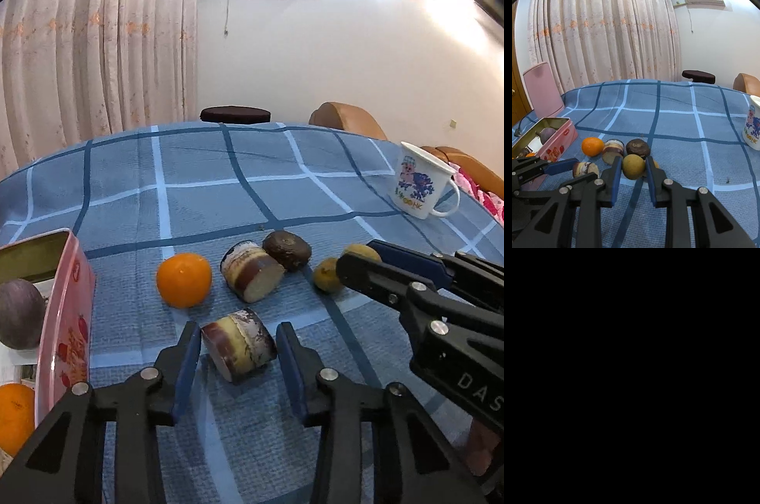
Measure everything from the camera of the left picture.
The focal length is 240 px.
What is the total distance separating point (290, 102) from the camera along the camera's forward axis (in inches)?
82.70

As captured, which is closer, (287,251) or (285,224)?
(287,251)

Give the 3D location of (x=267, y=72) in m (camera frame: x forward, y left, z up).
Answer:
(1.905, -0.190, 1.813)

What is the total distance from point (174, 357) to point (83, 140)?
55.43 inches

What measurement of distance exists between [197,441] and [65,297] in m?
0.109

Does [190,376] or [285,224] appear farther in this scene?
[285,224]

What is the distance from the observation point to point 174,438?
90mm

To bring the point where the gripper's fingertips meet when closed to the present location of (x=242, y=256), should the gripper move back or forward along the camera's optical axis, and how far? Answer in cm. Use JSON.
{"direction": "forward", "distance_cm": 2.6}

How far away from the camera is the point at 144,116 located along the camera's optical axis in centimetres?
139.3

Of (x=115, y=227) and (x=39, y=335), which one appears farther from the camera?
(x=115, y=227)

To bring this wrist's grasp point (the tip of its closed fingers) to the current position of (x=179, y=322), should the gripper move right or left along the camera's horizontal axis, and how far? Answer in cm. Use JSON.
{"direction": "left", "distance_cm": 3.8}

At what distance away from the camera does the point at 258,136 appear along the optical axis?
0.342 metres

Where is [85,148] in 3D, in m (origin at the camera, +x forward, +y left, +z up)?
(0.263, 0.238, 0.157)

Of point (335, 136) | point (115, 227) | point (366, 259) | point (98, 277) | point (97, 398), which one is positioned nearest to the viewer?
point (97, 398)

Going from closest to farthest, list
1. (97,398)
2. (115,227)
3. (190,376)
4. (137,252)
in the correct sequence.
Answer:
(97,398), (190,376), (137,252), (115,227)

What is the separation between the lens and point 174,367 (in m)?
0.078

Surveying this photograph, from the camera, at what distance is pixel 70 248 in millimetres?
126

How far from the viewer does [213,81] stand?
1.975 metres

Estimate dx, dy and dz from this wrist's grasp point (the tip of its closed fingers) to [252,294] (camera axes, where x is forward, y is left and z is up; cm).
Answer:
(2.6, -0.9, 1.6)

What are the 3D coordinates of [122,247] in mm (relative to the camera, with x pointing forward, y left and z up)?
(193, 116, 5)

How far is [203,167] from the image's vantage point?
0.995 feet

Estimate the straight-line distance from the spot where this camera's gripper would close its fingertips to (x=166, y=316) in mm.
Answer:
52

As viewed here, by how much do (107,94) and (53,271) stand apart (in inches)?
54.66

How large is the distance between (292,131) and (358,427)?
403 millimetres

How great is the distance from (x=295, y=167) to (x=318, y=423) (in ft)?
1.106

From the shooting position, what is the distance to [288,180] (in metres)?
0.315

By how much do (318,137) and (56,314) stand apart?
0.424 metres
